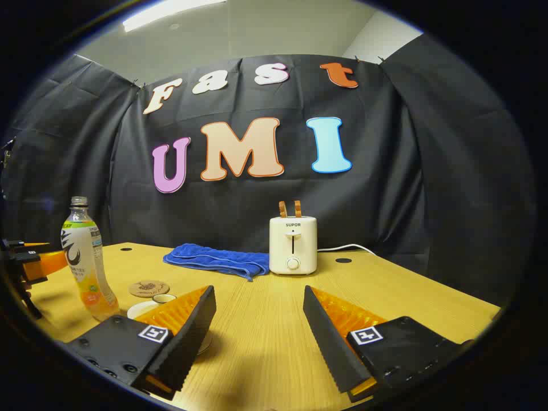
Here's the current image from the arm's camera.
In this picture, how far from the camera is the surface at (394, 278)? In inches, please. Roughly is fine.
14 inches.
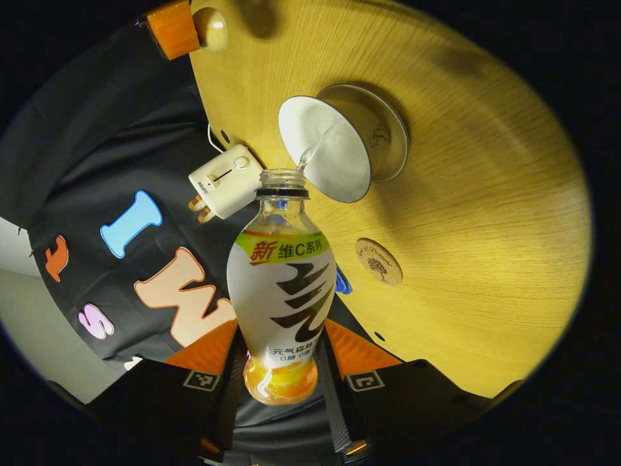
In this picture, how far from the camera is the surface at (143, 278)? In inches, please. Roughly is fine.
23 inches.
